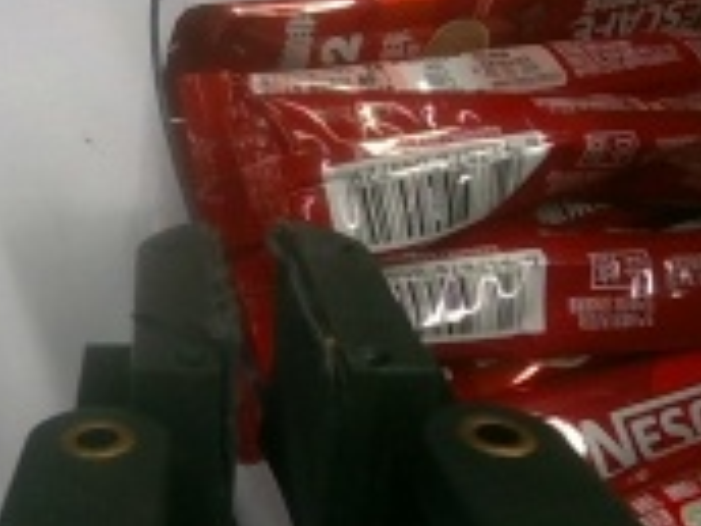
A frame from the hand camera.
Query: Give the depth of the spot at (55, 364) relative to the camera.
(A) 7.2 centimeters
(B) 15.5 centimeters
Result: (B)
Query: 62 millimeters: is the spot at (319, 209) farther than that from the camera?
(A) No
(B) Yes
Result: (B)
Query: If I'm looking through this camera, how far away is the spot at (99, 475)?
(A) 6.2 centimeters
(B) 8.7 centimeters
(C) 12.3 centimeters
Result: (A)
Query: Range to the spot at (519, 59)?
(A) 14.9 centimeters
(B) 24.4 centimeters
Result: (A)
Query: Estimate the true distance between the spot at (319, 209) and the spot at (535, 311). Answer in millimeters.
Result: 28 millimeters
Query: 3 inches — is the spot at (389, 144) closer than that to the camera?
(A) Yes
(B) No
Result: (B)
